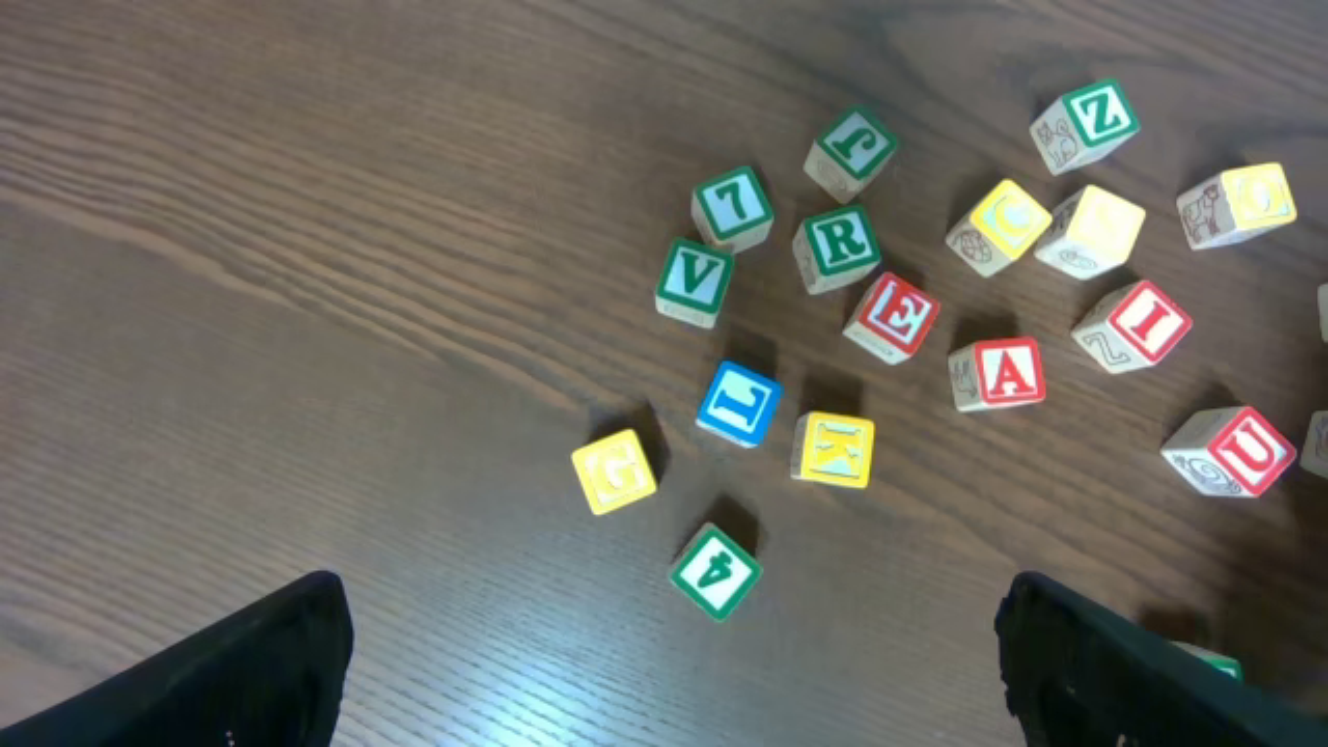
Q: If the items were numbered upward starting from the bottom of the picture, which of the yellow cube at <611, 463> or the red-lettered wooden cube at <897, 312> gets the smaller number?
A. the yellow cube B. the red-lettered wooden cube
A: A
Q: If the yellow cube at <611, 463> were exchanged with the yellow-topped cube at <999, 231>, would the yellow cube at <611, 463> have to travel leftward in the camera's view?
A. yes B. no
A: B
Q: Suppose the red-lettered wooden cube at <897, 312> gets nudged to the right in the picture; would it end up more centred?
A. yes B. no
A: B
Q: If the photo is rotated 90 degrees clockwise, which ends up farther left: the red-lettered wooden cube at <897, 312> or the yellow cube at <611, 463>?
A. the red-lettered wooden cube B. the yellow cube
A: B
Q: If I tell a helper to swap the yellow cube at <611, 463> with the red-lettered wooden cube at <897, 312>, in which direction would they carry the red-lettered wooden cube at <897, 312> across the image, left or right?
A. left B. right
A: A
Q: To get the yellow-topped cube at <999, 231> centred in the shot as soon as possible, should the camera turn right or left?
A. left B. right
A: B
